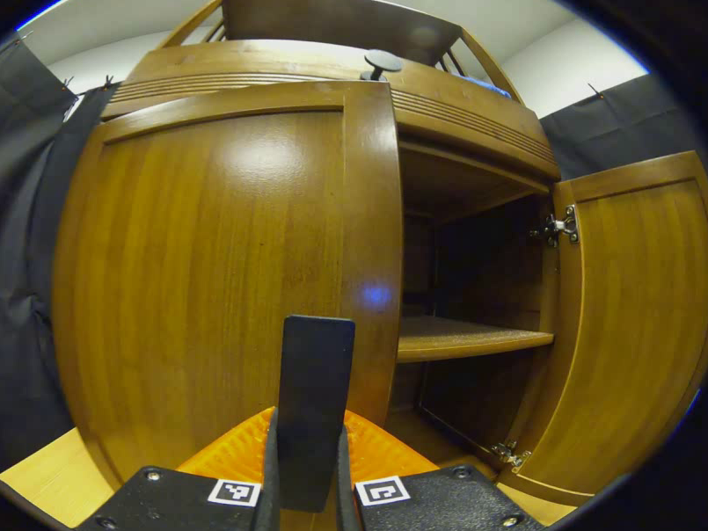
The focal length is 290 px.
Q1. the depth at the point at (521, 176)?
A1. Depth: 0.283 m.

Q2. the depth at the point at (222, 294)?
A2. Depth: 0.160 m.

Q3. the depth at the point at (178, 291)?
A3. Depth: 0.157 m.

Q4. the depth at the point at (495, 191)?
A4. Depth: 0.336 m.

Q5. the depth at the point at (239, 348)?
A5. Depth: 0.158 m.

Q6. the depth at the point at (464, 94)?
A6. Depth: 0.265 m.

